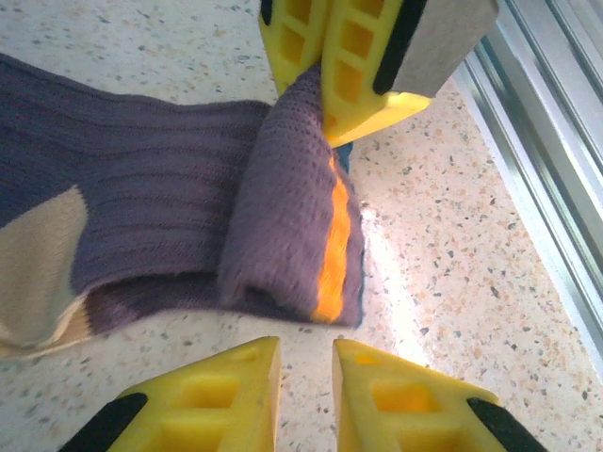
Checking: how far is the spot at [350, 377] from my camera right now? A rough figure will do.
About 7 centimetres
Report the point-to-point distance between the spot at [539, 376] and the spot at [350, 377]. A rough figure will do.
About 12 centimetres
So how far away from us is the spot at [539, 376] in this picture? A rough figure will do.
About 15 centimetres
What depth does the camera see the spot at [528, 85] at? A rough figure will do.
About 20 centimetres
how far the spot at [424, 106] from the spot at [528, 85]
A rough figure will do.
About 12 centimetres
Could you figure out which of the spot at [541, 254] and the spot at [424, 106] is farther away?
The spot at [541, 254]
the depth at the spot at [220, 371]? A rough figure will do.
About 7 centimetres
